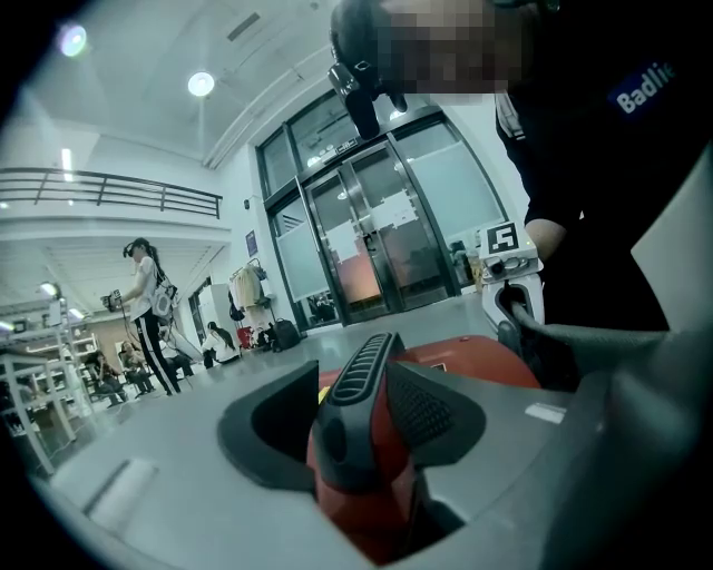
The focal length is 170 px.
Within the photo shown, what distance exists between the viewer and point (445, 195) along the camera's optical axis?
6.102ft

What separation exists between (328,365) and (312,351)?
59.7 centimetres

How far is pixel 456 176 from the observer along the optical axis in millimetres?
1773

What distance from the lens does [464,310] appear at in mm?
1366

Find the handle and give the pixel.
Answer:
[355, 391]

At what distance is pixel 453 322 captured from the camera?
1.22m

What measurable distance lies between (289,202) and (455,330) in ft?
10.42

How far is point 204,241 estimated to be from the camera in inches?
100.71

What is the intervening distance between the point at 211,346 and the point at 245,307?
94.2 centimetres

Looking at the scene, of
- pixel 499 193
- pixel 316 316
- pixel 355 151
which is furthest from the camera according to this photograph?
pixel 316 316

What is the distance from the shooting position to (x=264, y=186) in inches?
117.45

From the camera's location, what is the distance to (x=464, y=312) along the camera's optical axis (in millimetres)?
1325

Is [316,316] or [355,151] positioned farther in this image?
[316,316]

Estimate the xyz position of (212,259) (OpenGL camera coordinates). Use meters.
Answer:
(-3.644, 0.556, -3.470)

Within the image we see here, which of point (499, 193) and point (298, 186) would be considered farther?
point (298, 186)

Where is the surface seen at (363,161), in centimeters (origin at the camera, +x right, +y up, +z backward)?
(10.8, 177.2, -216.9)

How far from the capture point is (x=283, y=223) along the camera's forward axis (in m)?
2.95

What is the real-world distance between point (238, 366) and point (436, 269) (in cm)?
289.3
